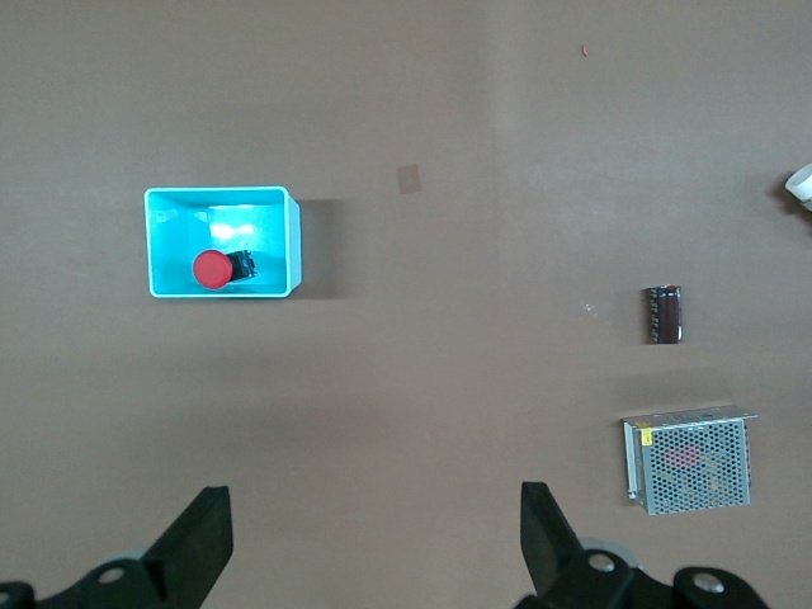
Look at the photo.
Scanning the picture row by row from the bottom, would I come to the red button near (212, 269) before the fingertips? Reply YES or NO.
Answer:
NO
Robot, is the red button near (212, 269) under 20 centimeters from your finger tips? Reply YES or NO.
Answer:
NO
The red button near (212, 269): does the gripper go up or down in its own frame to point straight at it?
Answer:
up
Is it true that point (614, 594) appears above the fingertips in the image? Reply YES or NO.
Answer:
NO
